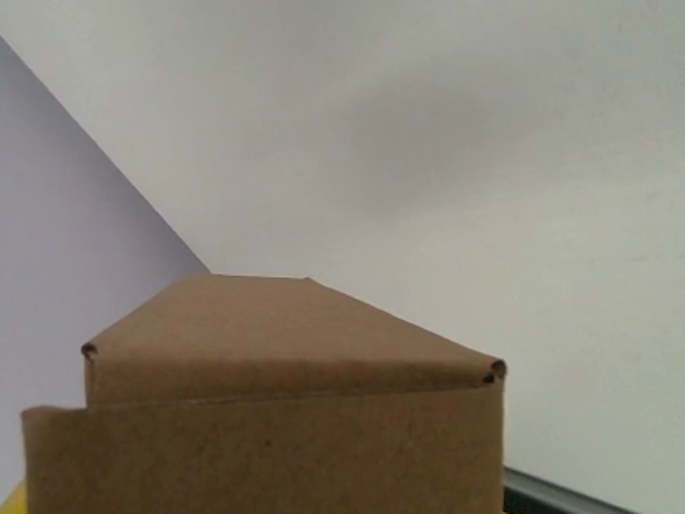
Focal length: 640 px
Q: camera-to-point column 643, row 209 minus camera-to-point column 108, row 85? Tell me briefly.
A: About -11.4 inches.
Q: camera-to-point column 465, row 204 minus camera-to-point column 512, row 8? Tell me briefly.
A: About 3.6 inches.
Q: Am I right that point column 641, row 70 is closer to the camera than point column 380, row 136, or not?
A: yes
